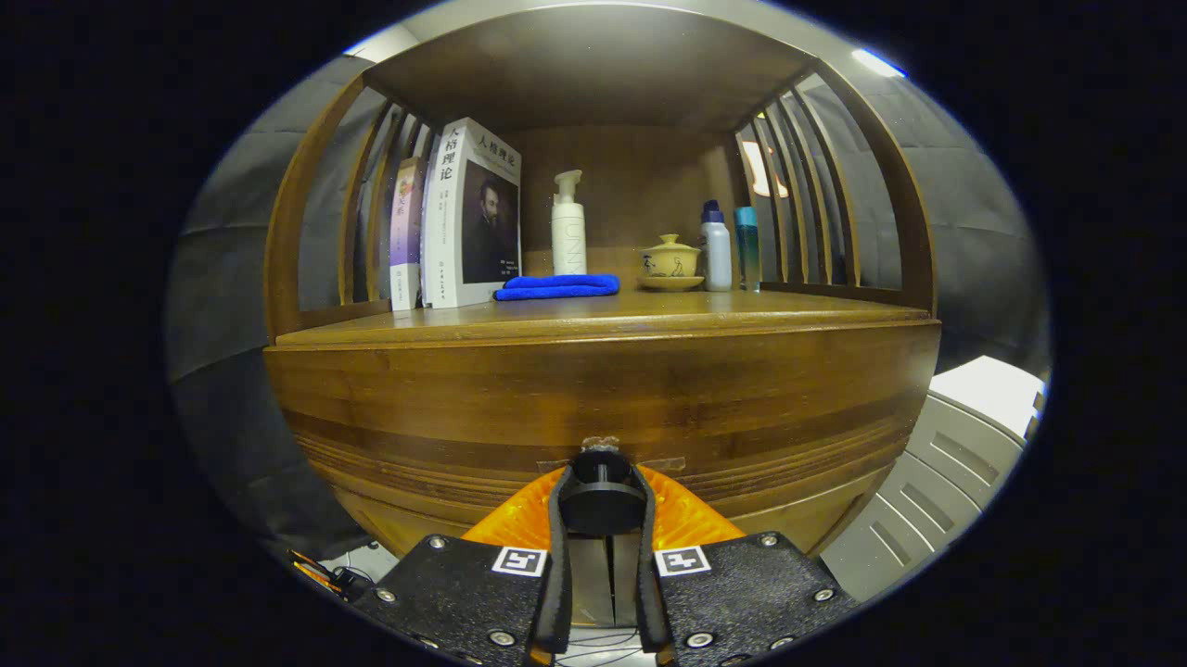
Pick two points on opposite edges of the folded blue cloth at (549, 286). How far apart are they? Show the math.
Actual size ≈ 13.5 cm
Opposite edges: (500, 289), (620, 283)
Size in the image = √((620 - 500)² + (289 - 283)²) = 120 px
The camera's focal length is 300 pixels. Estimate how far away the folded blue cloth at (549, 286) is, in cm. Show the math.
Distance from the camera = focal length × actual size / size in the image = 300 × 13.5 / 120 = 33.8 cm
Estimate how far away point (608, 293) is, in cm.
32.3
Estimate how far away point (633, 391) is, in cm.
13.6
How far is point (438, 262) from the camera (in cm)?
26.7
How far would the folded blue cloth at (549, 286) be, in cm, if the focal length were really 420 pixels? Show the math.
Distance from the camera = focal length × actual size / size in the image = 420 × 13.5 / 120 = 47.2 cm
